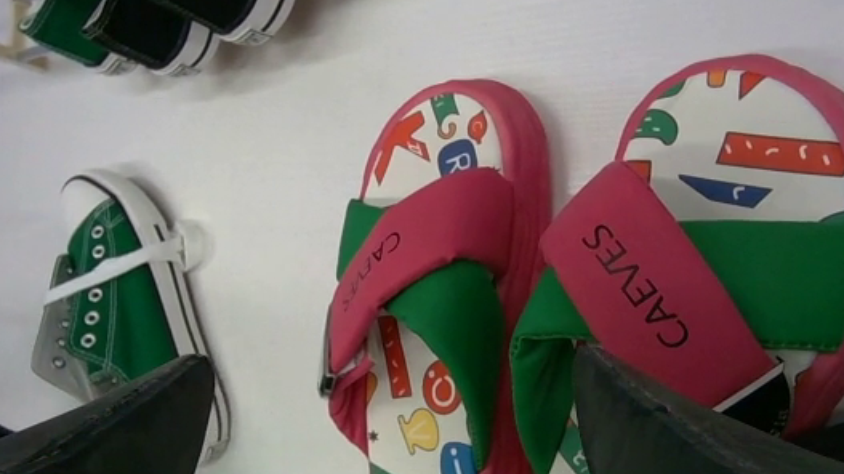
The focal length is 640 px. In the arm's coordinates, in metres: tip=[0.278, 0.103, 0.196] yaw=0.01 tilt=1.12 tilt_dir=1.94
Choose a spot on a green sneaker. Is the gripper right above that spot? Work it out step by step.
Green sneaker: at (119, 317)
Where the gripper would land: (553, 360)
Error right in the picture ≈ -0.337 m
Error up in the picture ≈ 0.034 m
Picture right, in the arm's axes = (cos(yaw), sin(yaw)) = (cos(0.01), sin(0.01)) = (1.000, 0.010)
Picture up, in the arm's axes = (-sin(yaw), cos(yaw)) = (-0.010, 1.000)
Move = error right × picture right + error up × picture up = -0.337 × (1.000, 0.010) + 0.034 × (-0.010, 1.000) = (-0.337, 0.031) m
Target = tip + move = (0.278, 0.103) + (-0.337, 0.031) = (-0.059, 0.134) m
Distance to move = √((-0.337)² + 0.031²) = 0.338 m
Lined up (within 0.02 m)? 0.338 ≥ 0.02, so no
